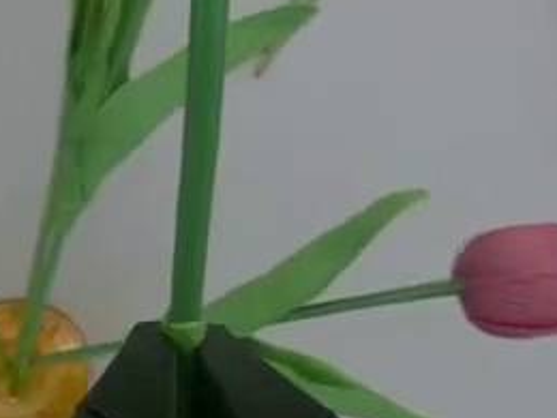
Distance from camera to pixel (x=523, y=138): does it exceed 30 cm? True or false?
true
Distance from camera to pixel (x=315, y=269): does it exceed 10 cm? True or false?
true
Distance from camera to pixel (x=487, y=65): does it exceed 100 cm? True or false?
false
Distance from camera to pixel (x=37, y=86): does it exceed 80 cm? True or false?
false
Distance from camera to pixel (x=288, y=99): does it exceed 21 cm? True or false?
true
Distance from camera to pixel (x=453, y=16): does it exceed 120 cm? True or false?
false
